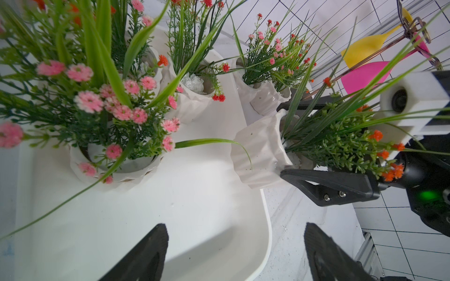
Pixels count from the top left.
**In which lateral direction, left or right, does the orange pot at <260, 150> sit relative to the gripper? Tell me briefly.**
Easy: right.

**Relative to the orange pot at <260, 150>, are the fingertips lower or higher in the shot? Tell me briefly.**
In the shot, the fingertips appear lower than the orange pot at <260, 150>.

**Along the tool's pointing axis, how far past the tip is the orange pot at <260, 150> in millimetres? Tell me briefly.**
Around 98 mm forward.

